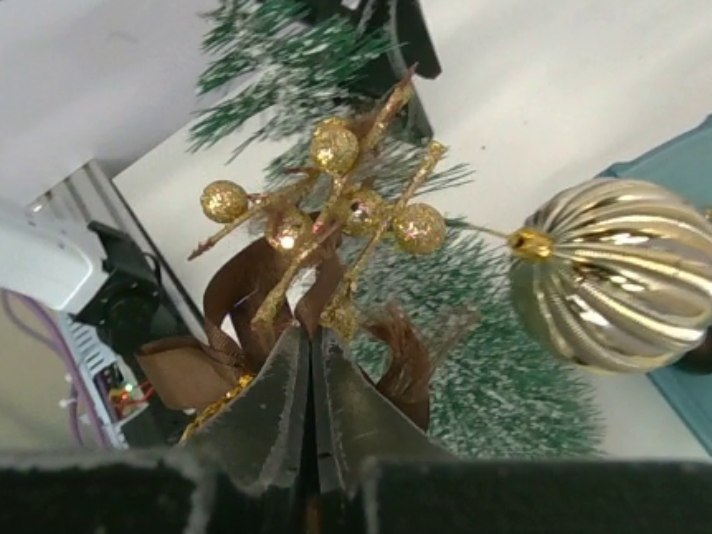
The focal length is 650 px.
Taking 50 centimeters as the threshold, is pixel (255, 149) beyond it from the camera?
Yes.
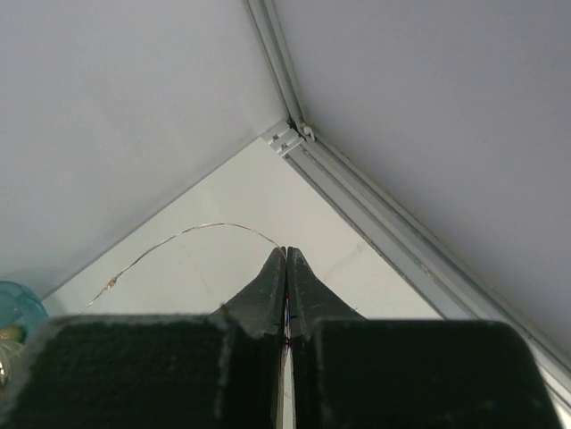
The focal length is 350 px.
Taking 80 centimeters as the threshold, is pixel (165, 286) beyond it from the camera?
No.
